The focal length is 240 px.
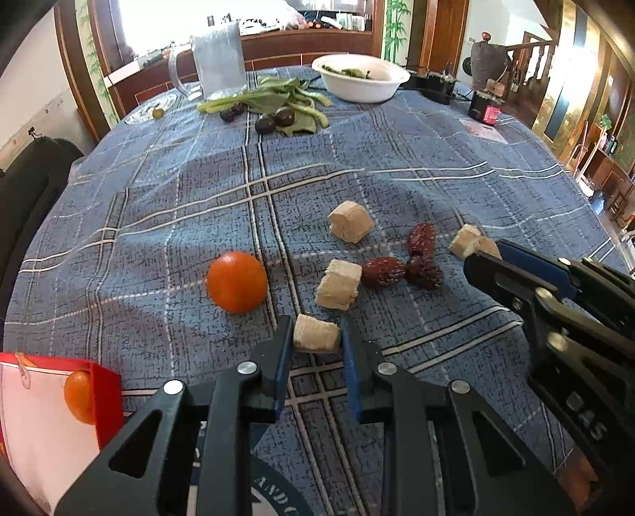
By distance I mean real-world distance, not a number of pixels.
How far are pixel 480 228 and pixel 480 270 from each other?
86 millimetres

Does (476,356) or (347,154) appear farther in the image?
(347,154)

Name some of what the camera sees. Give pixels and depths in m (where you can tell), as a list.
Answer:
- white bowl [359,77]
- wrinkled dark red date [383,272]: 0.133 m
- red box [105,401]
- small orange fruit [79,391]
- blue checked tablecloth [397,175]: 0.201 m
- clear mug [216,60]

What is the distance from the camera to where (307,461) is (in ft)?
0.29

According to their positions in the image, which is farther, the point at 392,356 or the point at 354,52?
the point at 354,52

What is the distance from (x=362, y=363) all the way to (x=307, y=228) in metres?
0.11

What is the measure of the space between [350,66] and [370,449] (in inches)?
18.31

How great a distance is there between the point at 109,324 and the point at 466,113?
563 millimetres

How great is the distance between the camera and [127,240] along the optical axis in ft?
0.53

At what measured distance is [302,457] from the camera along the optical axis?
0.09 meters

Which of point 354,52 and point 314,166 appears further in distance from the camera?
point 354,52

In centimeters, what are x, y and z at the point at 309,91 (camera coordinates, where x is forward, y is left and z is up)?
(32.5, 0.8, 27.3)

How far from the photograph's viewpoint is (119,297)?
13.4cm

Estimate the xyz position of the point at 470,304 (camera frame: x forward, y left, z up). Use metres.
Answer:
(0.132, -0.100, -0.027)

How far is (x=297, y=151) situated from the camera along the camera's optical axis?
0.708ft

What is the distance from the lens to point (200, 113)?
30.2cm

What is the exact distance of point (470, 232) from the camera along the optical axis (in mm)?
141

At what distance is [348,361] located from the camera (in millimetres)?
87
